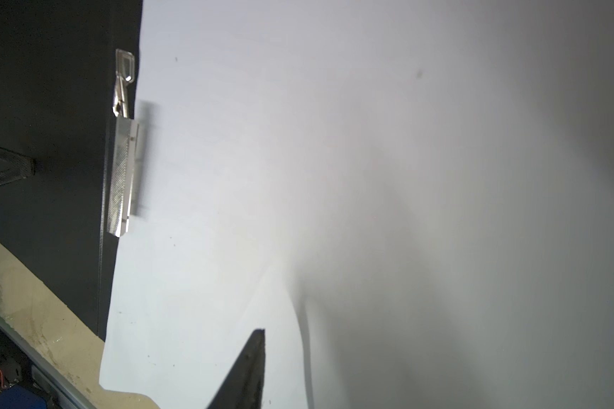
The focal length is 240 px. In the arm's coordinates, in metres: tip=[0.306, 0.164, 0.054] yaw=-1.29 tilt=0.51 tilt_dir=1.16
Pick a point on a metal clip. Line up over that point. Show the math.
Metal clip: pixel (122, 176)
Going straight down, the gripper lands at: (324, 302)
Error right in the picture ≈ -0.128 m
Error up in the picture ≈ 0.061 m
Picture right, in the arm's axes = (cos(yaw), sin(yaw)) = (cos(-1.29), sin(-1.29)) = (0.277, -0.961)
Picture up, in the arm's axes = (-sin(yaw), cos(yaw)) = (0.961, 0.277)
Move = error right × picture right + error up × picture up = -0.128 × (0.277, -0.961) + 0.061 × (0.961, 0.277) = (0.023, 0.140) m
Goal = tip + move = (0.306, 0.164) + (0.023, 0.140) = (0.329, 0.304) m
Length of the move = √(0.023² + 0.140²) = 0.142 m
Lined up before the move (within 0.02 m)? 0.142 ≥ 0.02, so no
